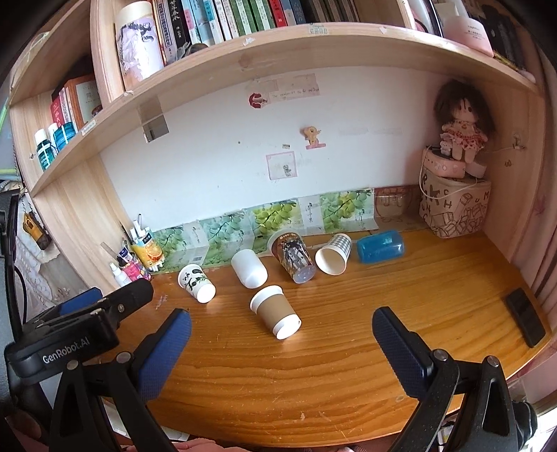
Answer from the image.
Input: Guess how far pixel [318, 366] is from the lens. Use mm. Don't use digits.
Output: Three hundred five millimetres
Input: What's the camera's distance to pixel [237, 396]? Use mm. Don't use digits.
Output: Two hundred eighty-one millimetres
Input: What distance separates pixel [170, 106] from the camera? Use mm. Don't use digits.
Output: Four hundred fifty-six millimetres
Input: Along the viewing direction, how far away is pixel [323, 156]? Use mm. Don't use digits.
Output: Five hundred thirty-one millimetres
